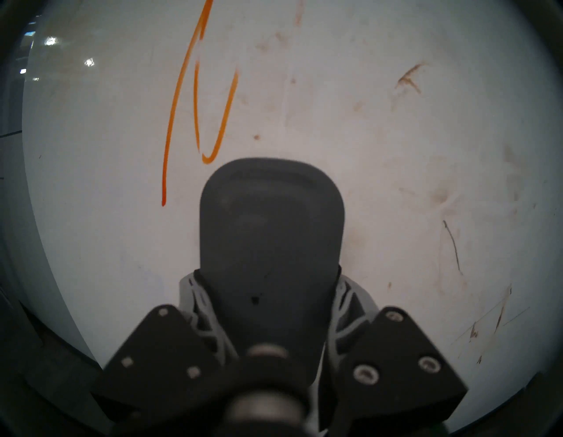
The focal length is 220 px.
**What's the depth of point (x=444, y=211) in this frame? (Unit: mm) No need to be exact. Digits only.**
94

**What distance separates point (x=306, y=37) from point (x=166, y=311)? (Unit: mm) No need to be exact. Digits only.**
120

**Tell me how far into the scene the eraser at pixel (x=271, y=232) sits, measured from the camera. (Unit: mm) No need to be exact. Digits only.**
87

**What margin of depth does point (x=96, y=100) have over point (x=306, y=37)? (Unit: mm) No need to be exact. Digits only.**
21

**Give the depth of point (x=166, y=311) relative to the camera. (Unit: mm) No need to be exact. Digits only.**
74

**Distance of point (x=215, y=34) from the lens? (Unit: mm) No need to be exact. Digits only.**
82

